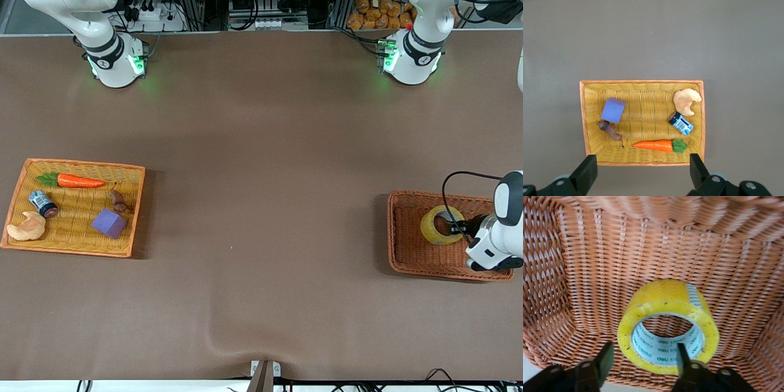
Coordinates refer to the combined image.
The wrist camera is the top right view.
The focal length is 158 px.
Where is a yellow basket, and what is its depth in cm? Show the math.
Position in the image: (588, 122)
Edges: (583, 123), (705, 122)
Size in pixels = √((705 - 583)² + (123 - 122)²) = 122 px
Actual size ≈ 39.4 cm
Depth = focal length · actual size / size in pixels = 158 · 39.4 / 122 = 51.0 cm
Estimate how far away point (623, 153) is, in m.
0.56
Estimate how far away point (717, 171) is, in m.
0.60
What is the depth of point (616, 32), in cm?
54.9
